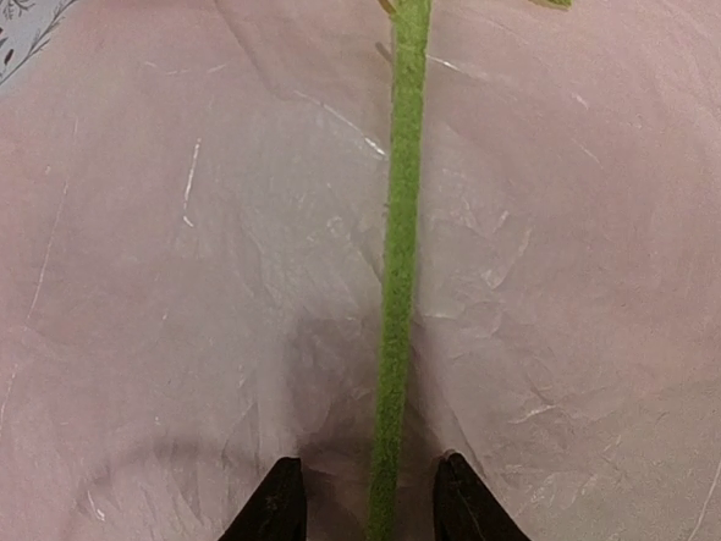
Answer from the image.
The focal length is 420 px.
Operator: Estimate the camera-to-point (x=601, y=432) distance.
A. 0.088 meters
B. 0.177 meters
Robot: A. 0.088 meters
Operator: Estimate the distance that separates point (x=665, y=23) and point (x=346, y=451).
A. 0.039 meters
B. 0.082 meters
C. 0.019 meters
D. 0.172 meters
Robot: D. 0.172 meters
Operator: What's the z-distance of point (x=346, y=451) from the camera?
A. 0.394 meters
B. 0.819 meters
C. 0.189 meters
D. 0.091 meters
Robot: D. 0.091 meters
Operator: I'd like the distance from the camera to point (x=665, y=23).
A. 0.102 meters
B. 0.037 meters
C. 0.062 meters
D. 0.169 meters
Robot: A. 0.102 meters
